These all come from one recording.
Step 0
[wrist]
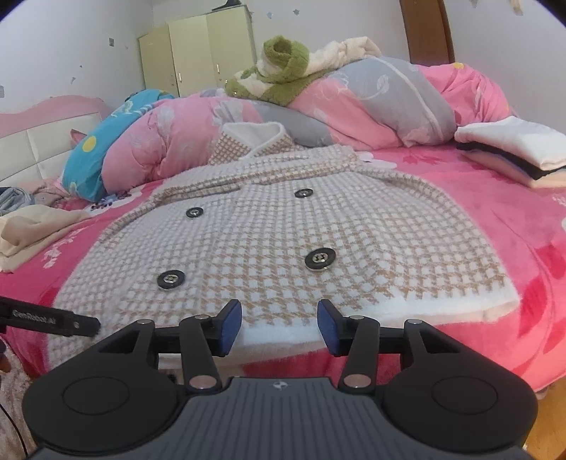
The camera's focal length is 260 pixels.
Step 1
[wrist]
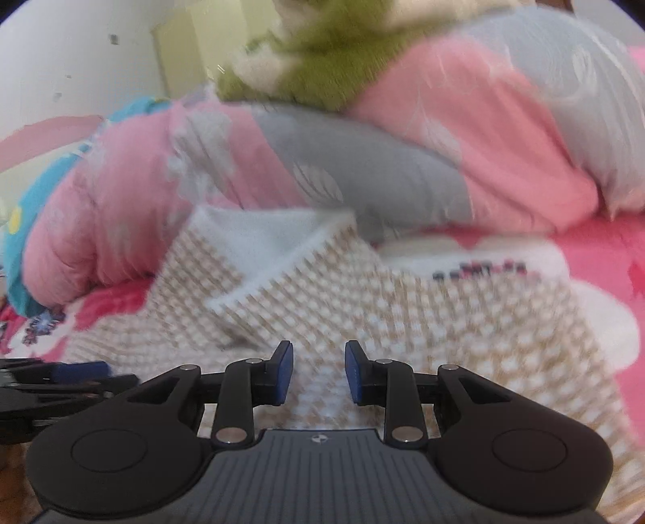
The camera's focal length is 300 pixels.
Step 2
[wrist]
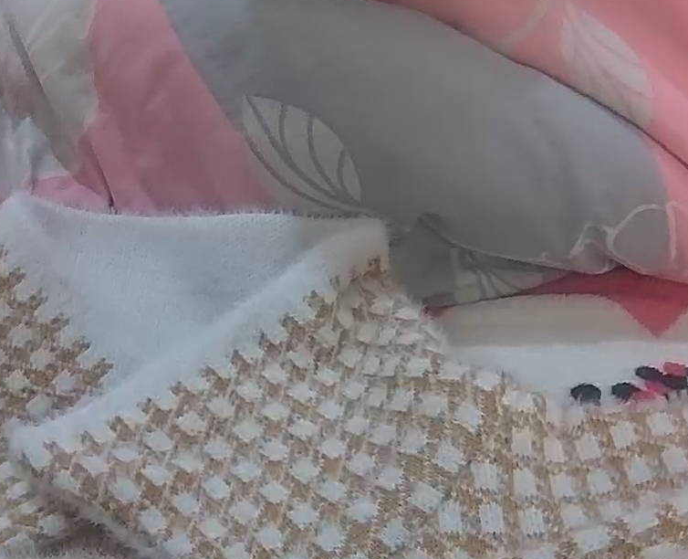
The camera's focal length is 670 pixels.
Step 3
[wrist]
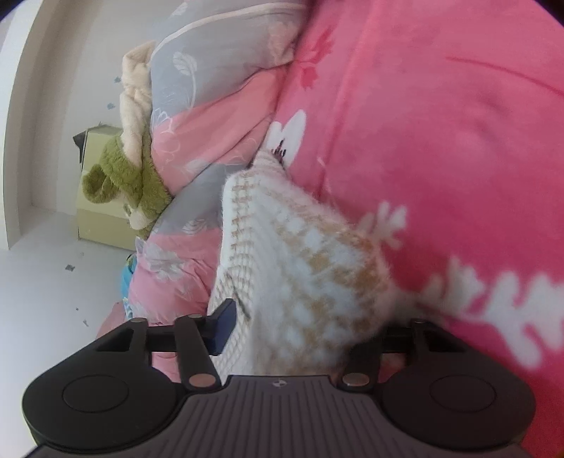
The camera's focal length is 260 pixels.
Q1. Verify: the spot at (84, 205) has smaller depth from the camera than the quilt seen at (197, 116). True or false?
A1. False.

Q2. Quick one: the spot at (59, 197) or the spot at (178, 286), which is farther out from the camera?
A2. spot at (59, 197)

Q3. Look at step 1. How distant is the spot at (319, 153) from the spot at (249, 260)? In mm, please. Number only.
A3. 112

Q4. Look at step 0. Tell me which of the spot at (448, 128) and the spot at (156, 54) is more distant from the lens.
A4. spot at (156, 54)

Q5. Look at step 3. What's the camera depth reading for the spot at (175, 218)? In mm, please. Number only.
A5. 474

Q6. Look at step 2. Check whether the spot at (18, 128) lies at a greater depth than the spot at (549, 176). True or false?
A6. True.

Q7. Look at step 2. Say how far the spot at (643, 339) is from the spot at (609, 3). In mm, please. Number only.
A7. 125

